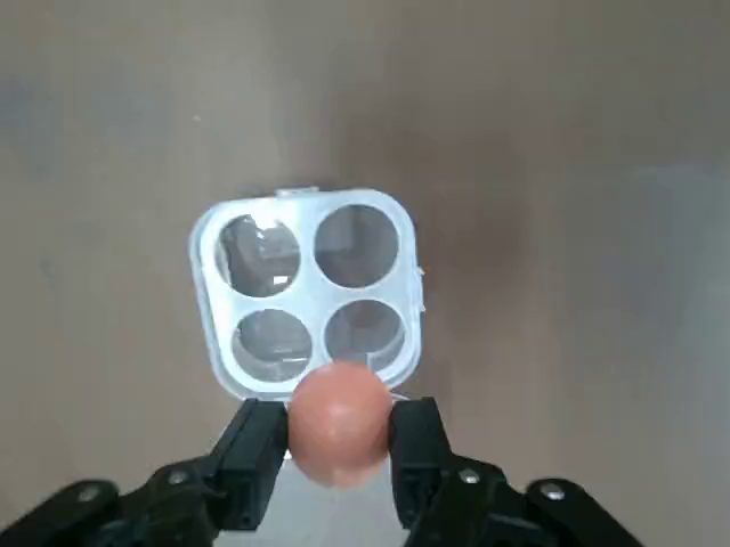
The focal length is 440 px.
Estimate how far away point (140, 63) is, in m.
0.206
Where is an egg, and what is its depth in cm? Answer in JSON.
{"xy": [340, 405], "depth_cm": 12.5}
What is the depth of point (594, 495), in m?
0.290
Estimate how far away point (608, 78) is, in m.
0.222
